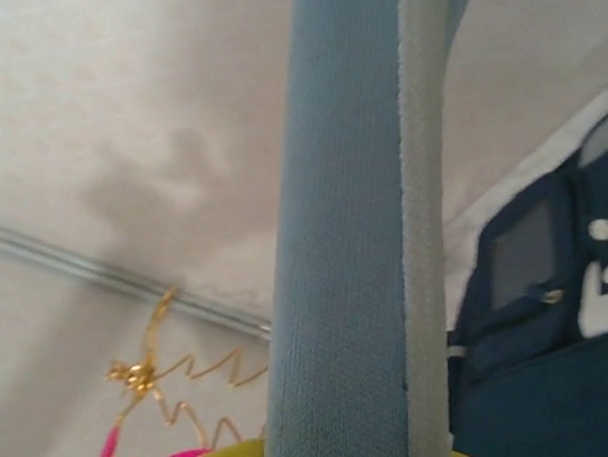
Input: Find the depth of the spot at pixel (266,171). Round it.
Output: Approximately 72 centimeters.
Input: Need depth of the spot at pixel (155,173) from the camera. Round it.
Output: Approximately 75 centimeters.
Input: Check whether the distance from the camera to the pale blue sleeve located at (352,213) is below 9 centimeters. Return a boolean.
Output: True
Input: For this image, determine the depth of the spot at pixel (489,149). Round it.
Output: Approximately 64 centimeters.
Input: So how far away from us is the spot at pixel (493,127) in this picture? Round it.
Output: Approximately 62 centimeters.
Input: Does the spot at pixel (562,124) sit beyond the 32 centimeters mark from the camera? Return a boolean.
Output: True
